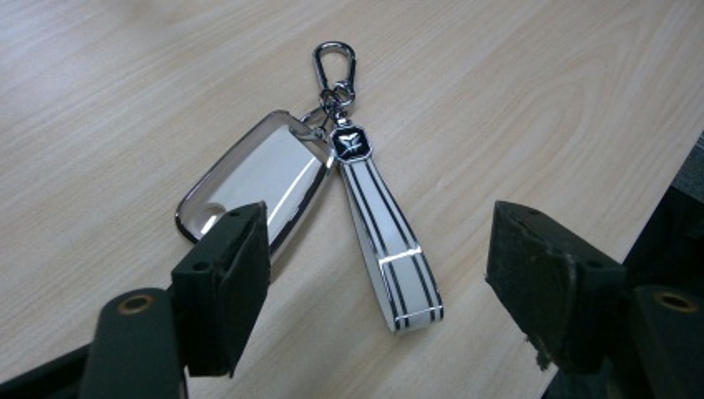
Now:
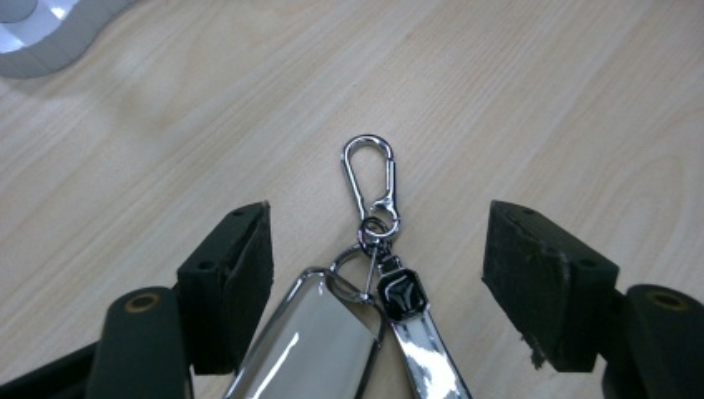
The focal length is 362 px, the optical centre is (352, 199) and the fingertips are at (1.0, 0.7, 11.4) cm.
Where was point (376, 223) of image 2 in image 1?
[334, 97]
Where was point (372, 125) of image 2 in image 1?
[341, 39]
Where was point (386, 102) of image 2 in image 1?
[354, 25]
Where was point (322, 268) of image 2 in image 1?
[287, 111]
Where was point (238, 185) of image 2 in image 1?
[226, 66]
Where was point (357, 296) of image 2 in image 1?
[313, 134]
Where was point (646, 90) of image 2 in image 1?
[560, 40]
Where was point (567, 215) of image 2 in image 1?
[491, 112]
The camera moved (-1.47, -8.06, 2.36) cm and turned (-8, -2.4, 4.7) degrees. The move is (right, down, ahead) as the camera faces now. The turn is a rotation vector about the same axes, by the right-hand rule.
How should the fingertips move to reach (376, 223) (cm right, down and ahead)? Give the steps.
Same point in image 1: (334, 97)
Lens distortion: small
Without the rotation = (334, 97) rotated by (8, 2.4, -4.7) degrees = (338, 41)
Disparity in y = 41 - 223 = -182 px
Pixels from centre = 41 - 199 = -158 px
Depth = (focal length × move down - pixels from centre × move ahead) / disparity = (362 × (-8.06) - (-158) × 2.36) / (-182) = (-2917.72 - (-372.88)) / (-182) = -2544.84 / (-182) = 14.0 cm
Right of the camera = (x - centre x) × depth / focal length = (376 - 352) × 14.0 / 362 = 0.9 cm
Down from the camera = (y - centre y) × depth / focal length = (223 - 199) × 14.0 / 362 = 0.9 cm
From the fingertips = (right, down, depth) - fingertips = (0.9, 0.9, 14.0) - (1.0, 0.7, 11.4) = (-0.1, 0.2, 2.6) cm
Between the fingers? no
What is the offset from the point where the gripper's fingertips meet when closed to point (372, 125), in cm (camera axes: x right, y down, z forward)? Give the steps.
Same point in image 1: (341, 39)
Lens distortion: small
Without the rotation = (341, 39) rotated by (8, 2.4, -4.7) degrees = (340, -25)
Disparity in y = -25 - 125 = -150 px
Pixels from centre = -25 - 199 = -224 px
Depth = (focal length × move down - pixels from centre × move ahead) / disparity = (362 × (-8.06) - (-224) × 2.36) / (-150) = (-2917.72 - (-528.64)) / (-150) = -2389.08 / (-150) = 15.9 cm
Right of the camera = (x - centre x) × depth / focal length = (372 - 352) × 15.9 / 362 = 0.9 cm
Down from the camera = (y - centre y) × depth / focal length = (125 - 199) × 15.9 / 362 = -3.3 cm
From the fingertips = (right, down, depth) - fingertips = (0.9, -3.3, 15.9) - (1.0, 0.7, 11.4) = (-0.1, -4.0, 4.5) cm
Between the fingers? no
